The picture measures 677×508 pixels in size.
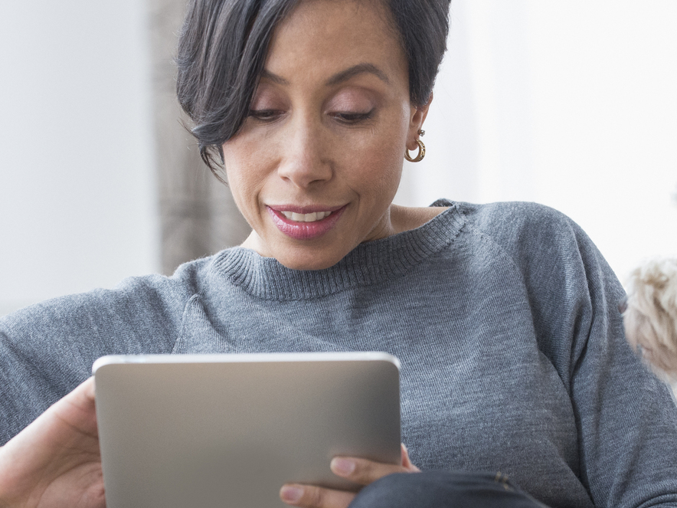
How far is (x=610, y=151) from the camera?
2689 millimetres

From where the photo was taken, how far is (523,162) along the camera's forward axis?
8.98 feet

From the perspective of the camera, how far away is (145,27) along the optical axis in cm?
278

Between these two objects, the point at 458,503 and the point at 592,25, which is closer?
the point at 458,503

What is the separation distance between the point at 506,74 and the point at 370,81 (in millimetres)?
1650

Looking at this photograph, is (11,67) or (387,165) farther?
(11,67)

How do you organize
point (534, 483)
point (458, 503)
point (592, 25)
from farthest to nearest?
point (592, 25), point (534, 483), point (458, 503)

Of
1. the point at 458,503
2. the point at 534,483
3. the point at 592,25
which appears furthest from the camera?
the point at 592,25

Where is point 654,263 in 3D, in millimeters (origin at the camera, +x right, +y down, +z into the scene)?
(320, 11, 979)

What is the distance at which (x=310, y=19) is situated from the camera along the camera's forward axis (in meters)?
1.13

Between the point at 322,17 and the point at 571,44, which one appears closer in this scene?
the point at 322,17

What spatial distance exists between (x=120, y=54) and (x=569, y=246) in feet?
6.37

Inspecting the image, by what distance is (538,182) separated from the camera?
2730 mm

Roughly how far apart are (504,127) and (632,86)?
1.23 feet

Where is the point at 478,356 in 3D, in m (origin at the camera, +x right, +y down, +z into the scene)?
(0.16, 0.12, 1.14)

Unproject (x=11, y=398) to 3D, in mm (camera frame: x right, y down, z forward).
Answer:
(-371, 164, 1198)

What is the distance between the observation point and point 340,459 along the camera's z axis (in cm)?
86

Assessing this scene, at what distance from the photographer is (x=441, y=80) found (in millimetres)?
2717

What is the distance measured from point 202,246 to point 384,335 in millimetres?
1646

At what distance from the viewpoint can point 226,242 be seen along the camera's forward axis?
9.11 feet

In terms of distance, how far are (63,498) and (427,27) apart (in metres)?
0.67

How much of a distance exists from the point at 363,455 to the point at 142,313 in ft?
1.67

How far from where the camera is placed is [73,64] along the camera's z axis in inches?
113
